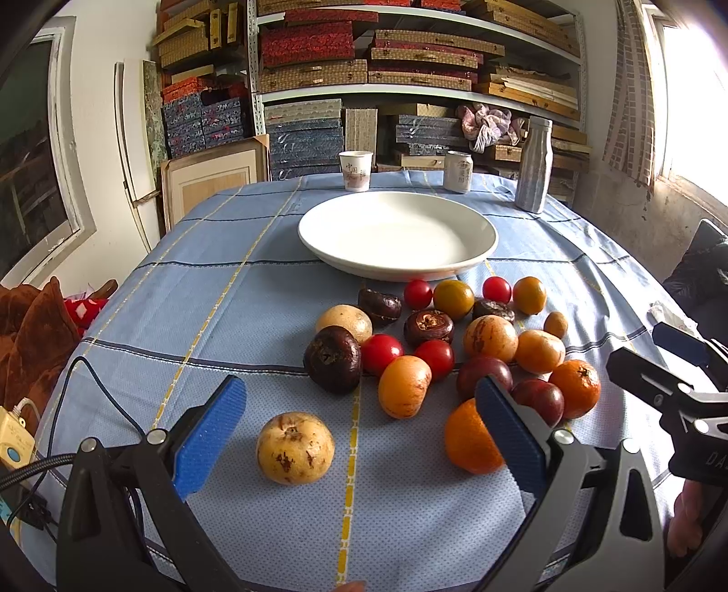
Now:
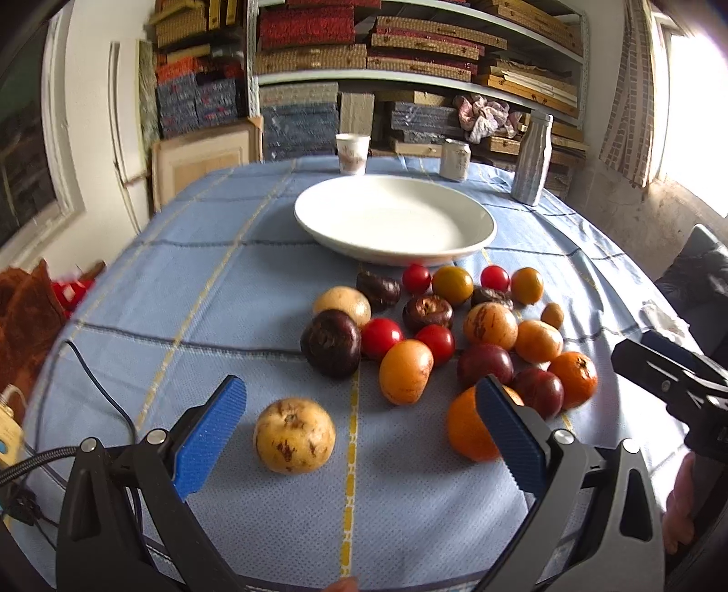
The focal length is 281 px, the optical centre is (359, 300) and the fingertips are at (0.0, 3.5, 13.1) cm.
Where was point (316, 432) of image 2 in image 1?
[314, 444]
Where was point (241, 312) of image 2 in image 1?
[248, 330]
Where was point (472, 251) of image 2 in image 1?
[475, 263]
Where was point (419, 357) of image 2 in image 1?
[417, 372]
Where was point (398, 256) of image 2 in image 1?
[400, 272]
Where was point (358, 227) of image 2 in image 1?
[361, 243]
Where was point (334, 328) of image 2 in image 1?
[335, 345]
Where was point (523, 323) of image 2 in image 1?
[524, 334]
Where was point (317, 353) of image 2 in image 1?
[319, 370]
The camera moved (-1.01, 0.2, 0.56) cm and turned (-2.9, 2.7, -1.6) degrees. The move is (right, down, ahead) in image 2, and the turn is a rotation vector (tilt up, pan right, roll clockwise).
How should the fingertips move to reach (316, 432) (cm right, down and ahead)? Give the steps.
Match in image 1: (314, 444)
Lens distortion: too large to triangulate
Depth ≈ 12.1 cm
Right of the camera ≈ -2.1 cm
Down from the camera ≈ 6.2 cm
From the fingertips = (right, down, depth) − fingertips = (-2.1, 6.2, 12.1) − (0.0, 3.5, 13.1) = (-2.1, 2.7, -1.0) cm
Would closing now pinch that exact spot? no
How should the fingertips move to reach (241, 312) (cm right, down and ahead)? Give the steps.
Match in image 1: (248, 330)
Lens distortion: small
With the camera's turn undone = (248, 330) rotated by (2.9, -2.7, 1.6) degrees = (232, 313)
Parallax in x = 232 − 241 = -9 px, too small to triangulate
Depth ≈ 23.6 cm
Right of the camera ≈ -10.6 cm
Down from the camera ≈ 1.1 cm
From the fingertips = (right, down, depth) − fingertips = (-10.6, 1.1, 23.6) − (0.0, 3.5, 13.1) = (-10.6, -2.4, 10.5) cm
Would closing now pinch that exact spot? no
